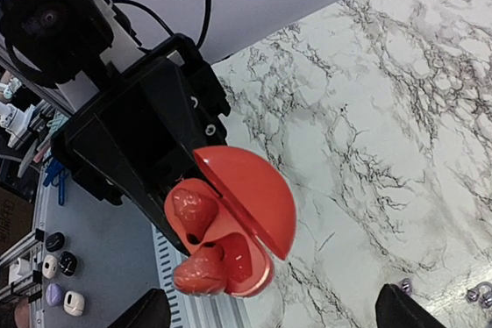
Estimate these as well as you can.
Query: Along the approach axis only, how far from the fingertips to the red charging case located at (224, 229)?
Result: About 1.5 centimetres.
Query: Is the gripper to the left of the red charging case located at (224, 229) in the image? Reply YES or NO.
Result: NO.
